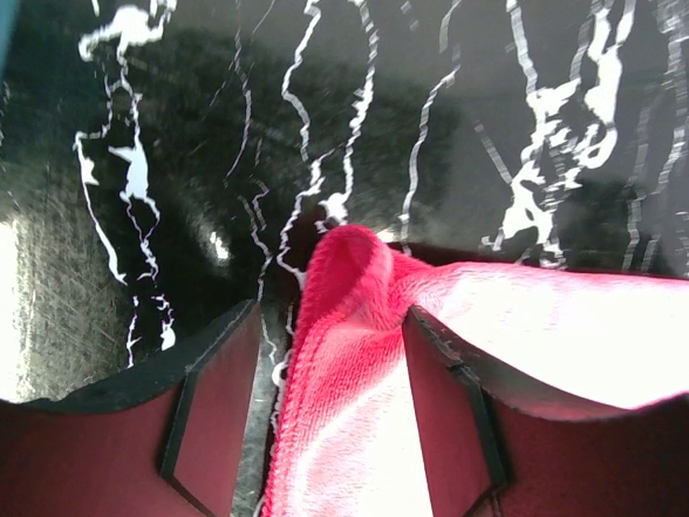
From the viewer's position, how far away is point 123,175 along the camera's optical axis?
0.428ft

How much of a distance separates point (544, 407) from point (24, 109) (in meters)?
0.138

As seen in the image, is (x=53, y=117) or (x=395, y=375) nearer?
(x=53, y=117)

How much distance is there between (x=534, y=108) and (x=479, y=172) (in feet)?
0.122

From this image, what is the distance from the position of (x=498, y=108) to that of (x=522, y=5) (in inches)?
1.54

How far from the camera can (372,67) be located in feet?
0.509

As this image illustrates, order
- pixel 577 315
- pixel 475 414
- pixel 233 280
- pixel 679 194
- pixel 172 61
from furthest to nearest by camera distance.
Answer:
pixel 679 194
pixel 577 315
pixel 233 280
pixel 172 61
pixel 475 414

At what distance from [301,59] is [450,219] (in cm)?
8.4

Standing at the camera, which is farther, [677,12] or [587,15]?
[677,12]

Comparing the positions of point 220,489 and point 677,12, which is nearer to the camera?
point 220,489

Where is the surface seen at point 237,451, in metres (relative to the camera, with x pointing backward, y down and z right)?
(-0.119, 0.051, -0.028)

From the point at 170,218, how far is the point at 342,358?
0.076m

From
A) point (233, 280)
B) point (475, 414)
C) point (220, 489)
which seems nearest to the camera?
point (475, 414)

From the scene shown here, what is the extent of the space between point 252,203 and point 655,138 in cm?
20.4

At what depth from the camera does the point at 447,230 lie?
0.604 ft

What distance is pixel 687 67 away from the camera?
224 mm

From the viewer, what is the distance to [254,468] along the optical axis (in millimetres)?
171

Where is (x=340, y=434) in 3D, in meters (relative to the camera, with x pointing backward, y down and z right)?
(-0.179, 0.069, -0.002)

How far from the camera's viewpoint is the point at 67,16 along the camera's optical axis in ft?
0.381

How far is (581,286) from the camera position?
0.207 m

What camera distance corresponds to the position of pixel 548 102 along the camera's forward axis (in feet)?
0.630

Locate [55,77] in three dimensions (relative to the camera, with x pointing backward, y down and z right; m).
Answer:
(-0.118, -0.048, -0.076)

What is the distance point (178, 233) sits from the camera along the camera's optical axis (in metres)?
0.141
